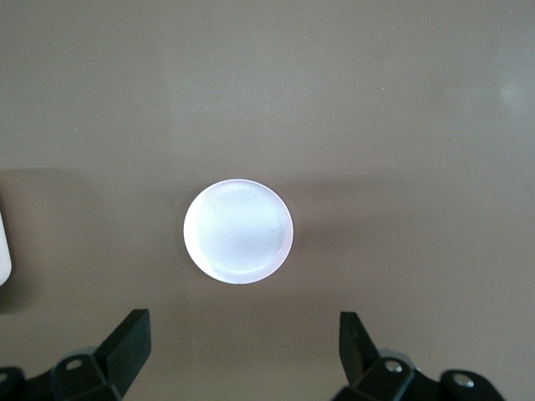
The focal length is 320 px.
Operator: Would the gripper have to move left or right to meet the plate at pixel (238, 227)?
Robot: left
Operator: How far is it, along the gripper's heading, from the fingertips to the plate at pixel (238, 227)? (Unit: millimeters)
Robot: around 397mm
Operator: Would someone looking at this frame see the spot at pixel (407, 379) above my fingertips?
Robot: no
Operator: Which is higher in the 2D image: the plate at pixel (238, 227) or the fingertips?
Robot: the plate at pixel (238, 227)
